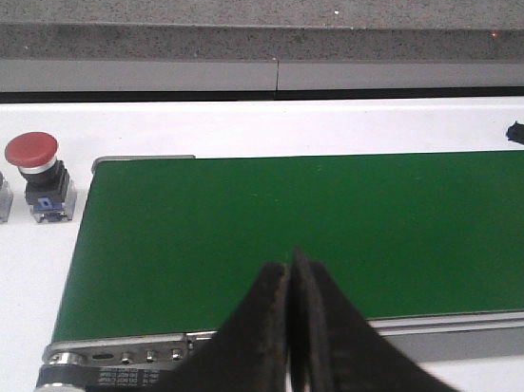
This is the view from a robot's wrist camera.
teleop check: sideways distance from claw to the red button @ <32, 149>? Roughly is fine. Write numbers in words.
Left by twenty centimetres

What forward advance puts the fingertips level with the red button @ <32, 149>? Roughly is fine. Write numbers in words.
Twenty-six centimetres

